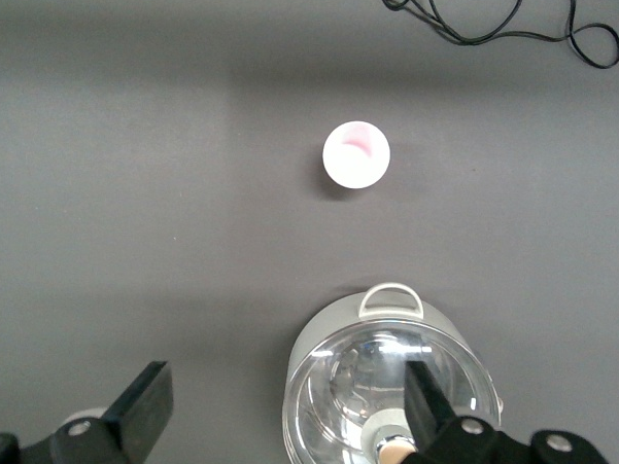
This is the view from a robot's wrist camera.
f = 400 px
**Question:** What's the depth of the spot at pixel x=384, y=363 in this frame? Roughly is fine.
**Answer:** 550 mm.

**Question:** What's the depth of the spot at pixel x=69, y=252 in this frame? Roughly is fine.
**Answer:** 568 mm.

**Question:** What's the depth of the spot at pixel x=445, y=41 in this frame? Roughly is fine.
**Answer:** 527 mm.

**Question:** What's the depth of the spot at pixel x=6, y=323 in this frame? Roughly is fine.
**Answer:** 581 mm.

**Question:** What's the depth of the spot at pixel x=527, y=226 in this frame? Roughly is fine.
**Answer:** 545 mm.

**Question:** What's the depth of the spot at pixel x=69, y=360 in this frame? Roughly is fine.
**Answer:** 584 mm.

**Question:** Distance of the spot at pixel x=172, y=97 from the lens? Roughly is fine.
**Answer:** 543 mm.

